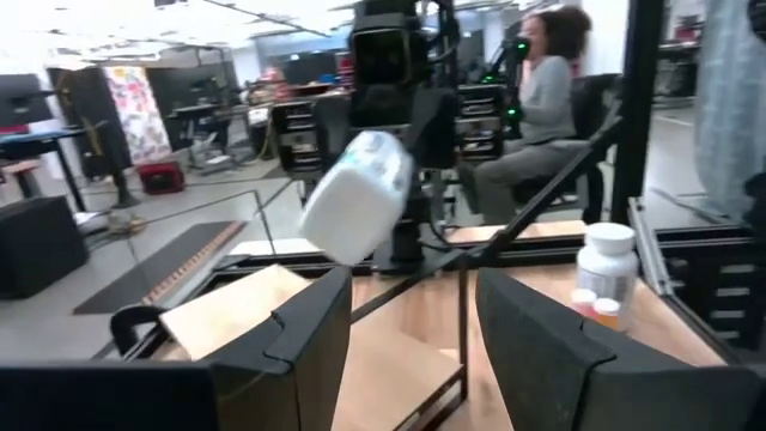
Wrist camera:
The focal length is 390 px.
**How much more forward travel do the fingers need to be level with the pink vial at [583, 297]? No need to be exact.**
12 in

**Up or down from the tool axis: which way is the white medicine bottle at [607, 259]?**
Down

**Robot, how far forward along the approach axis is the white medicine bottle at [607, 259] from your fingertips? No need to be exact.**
13 in

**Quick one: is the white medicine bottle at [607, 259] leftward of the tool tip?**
No

